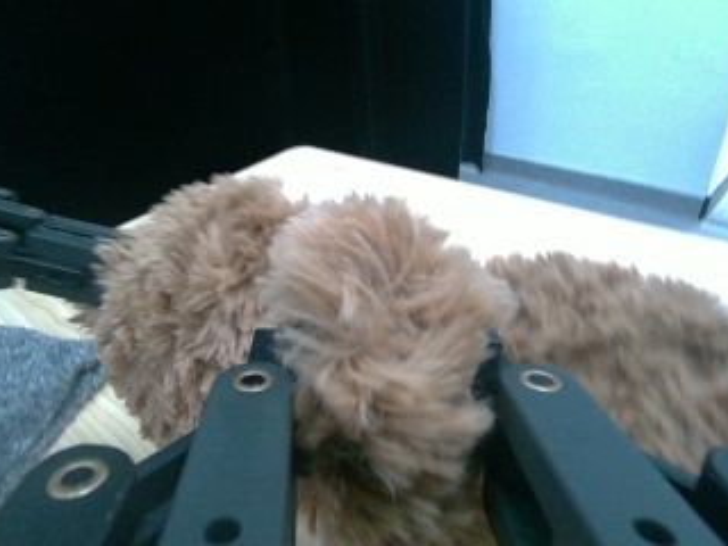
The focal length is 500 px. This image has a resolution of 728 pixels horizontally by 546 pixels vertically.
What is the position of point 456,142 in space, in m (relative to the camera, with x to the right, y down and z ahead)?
(0.283, -0.407, 1.561)

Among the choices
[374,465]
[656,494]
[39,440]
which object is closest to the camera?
[656,494]

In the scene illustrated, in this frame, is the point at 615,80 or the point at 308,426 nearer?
the point at 308,426

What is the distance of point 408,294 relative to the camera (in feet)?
0.290

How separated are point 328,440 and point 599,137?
1.828 m

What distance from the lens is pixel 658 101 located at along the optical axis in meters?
1.526

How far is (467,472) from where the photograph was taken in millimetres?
79

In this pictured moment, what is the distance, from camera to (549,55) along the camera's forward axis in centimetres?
162.8

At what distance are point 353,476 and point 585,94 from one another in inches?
70.93

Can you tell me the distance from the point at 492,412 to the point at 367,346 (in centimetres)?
2.2

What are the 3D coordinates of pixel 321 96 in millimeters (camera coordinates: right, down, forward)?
(-136, -565, 1575)

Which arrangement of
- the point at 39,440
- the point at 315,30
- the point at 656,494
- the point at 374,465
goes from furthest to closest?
the point at 315,30, the point at 39,440, the point at 374,465, the point at 656,494

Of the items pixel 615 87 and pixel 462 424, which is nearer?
pixel 462 424

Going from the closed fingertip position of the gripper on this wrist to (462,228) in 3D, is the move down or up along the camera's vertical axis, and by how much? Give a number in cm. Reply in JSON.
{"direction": "up", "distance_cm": 4.7}

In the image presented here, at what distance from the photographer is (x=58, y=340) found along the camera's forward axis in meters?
0.336

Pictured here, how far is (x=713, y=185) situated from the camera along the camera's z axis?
158.4cm

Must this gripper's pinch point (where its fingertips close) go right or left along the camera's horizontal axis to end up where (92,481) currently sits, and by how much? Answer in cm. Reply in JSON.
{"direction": "left", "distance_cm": 3.2}

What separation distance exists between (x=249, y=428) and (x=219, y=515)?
0.046 ft

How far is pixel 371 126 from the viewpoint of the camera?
1626 millimetres

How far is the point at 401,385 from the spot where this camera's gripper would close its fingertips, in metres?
0.037

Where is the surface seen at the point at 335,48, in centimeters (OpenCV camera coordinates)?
(-8.8, -68.1, 149.5)

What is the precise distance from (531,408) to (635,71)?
5.746 ft

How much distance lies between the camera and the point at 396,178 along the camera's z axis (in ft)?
1.847

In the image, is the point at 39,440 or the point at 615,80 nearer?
the point at 39,440

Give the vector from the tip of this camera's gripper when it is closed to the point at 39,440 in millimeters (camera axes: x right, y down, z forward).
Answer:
(-195, 95, 169)

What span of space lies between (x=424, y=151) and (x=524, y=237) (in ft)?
4.040

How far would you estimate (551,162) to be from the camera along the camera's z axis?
70.85 inches
